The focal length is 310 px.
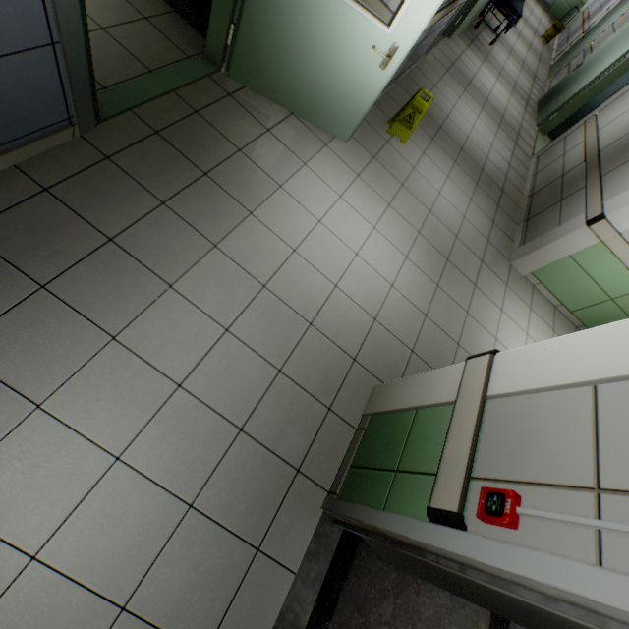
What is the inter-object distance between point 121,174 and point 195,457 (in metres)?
2.11

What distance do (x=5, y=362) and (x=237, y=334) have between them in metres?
1.28

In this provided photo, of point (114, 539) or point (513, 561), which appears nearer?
point (513, 561)

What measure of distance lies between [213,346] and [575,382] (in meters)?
2.03

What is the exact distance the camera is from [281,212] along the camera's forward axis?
296 cm

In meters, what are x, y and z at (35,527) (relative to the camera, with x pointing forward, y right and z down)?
(1.54, -1.36, 1.04)

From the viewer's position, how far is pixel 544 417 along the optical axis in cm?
135

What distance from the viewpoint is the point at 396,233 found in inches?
143

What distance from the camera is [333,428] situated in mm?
2436

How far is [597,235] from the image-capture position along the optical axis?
382 centimetres

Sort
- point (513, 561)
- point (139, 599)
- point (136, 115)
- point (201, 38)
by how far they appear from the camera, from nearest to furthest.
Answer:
point (513, 561) < point (139, 599) < point (136, 115) < point (201, 38)

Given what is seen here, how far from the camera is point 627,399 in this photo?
1145 mm

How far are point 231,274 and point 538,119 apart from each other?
895 cm

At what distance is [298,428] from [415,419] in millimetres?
833

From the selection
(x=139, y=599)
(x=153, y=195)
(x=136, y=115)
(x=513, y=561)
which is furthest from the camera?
(x=136, y=115)

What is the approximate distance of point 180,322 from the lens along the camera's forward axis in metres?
2.19

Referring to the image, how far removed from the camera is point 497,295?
4.16 m

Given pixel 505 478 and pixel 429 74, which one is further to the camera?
pixel 429 74

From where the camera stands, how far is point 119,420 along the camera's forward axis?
184 centimetres

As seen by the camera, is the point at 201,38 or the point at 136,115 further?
the point at 201,38

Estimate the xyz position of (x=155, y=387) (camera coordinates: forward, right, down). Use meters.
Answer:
(1.98, -1.00, 0.46)

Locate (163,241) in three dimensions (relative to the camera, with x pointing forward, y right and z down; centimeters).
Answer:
(234, -112, -54)

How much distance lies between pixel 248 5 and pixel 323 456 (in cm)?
378
